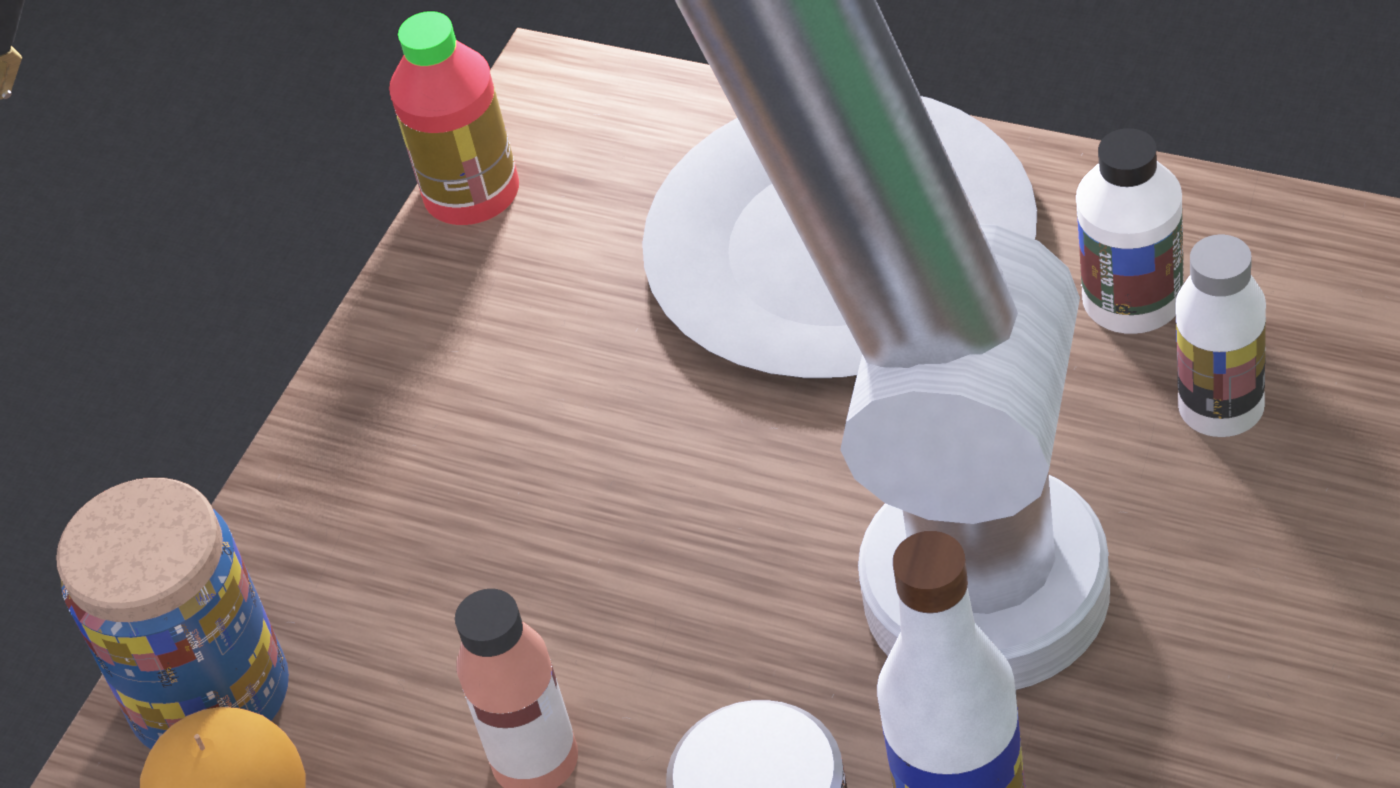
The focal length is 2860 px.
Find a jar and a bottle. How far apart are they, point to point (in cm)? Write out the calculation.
Jar: at (168, 607), depth ~ 135.7 cm
Bottle: at (513, 693), depth ~ 134.3 cm
Difference across the image ~ 16.9 cm
Depth difference = 135.7 - 134.3 = 1.4 cm
Straight-line distance = sqrt(difference across the image**2 + depth difference**2) = sqrt(16.9**2 + 1.4**2) = 17.0 cm
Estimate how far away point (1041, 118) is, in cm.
296.9
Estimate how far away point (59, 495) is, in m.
2.825
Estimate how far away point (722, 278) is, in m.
1.605
